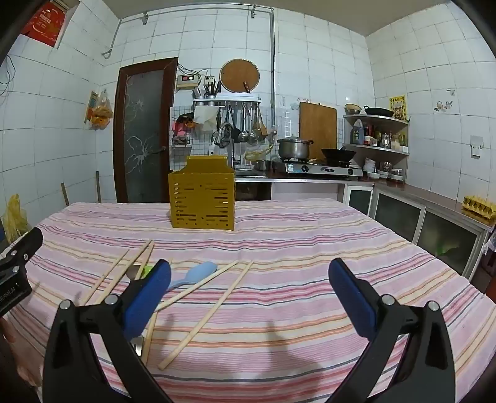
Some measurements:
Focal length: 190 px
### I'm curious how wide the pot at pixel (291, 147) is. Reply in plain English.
About 23 cm across.

